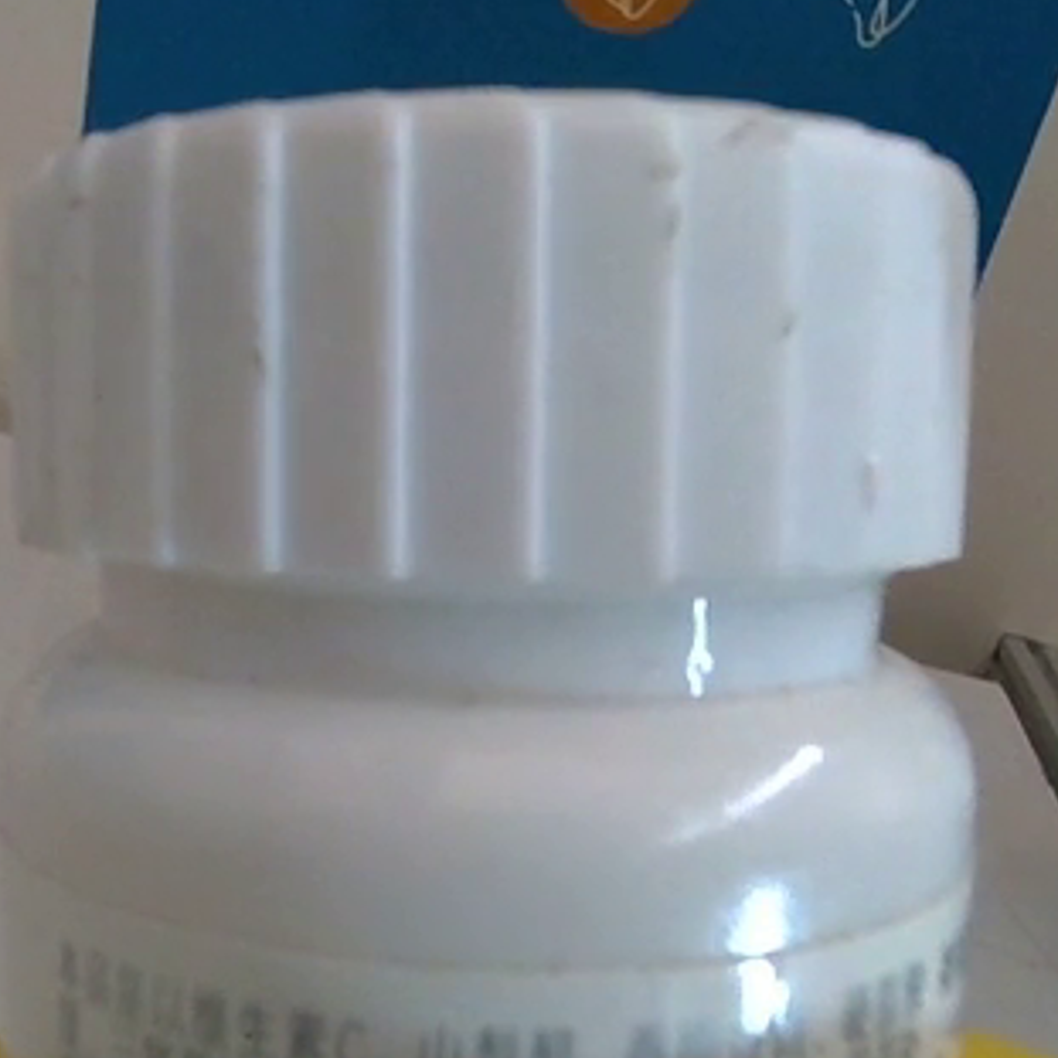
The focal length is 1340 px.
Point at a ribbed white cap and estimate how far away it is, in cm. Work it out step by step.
Pixel: (477, 341)
Opposite edges: (487, 591), (498, 95)
Span in pixels = sqrt((498 - 487)^2 + (591 - 95)^2) = 496 px
Physical span: about 1.6 cm
Depth = focal length * physical span / span in pixels = 1340 * 1.6 / 496 = 4.3 cm
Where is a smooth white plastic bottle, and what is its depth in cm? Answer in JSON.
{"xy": [484, 807], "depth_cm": 4.4}
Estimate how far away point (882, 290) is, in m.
0.047
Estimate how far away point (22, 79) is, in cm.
61.6
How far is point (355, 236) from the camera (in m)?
0.043
